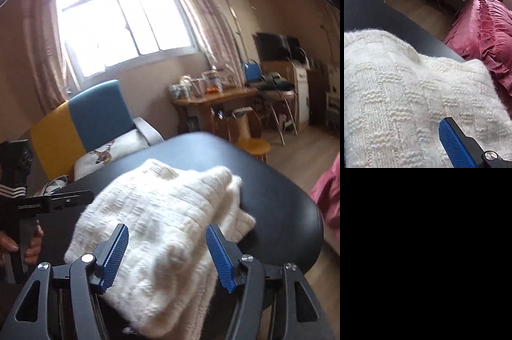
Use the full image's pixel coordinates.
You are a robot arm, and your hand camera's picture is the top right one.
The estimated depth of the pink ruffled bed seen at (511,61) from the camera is 749 mm.
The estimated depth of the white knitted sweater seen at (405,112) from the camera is 154 mm.
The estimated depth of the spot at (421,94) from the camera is 176 mm.
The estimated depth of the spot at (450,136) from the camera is 107 mm.
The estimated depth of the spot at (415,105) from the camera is 164 mm.
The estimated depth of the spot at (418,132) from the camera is 149 mm.
